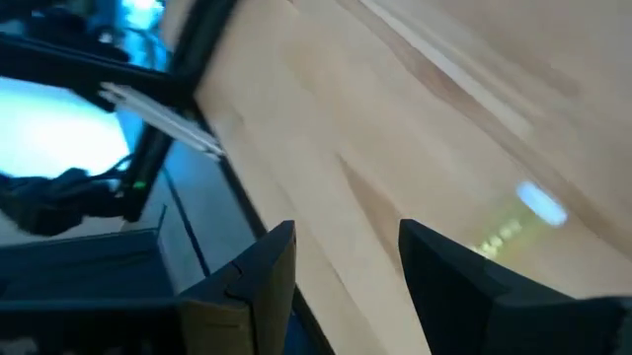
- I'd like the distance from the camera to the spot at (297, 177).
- 12.3 inches
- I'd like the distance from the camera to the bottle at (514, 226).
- 7.5 inches
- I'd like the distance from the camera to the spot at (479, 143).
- 8.1 inches
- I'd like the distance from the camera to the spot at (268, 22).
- 13.5 inches
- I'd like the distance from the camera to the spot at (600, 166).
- 6.5 inches
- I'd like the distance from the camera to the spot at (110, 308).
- 1.4 inches
